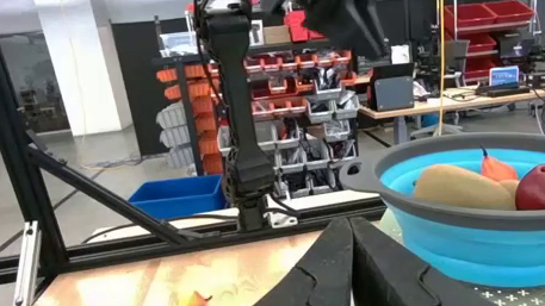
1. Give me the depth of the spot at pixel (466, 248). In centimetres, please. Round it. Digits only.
25
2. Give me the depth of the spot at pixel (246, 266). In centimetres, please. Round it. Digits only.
65
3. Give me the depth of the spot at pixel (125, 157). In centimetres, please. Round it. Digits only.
461
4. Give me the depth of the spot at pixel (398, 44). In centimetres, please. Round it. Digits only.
479
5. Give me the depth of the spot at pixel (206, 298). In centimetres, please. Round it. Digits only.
58
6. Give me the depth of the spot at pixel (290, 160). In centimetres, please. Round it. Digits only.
239
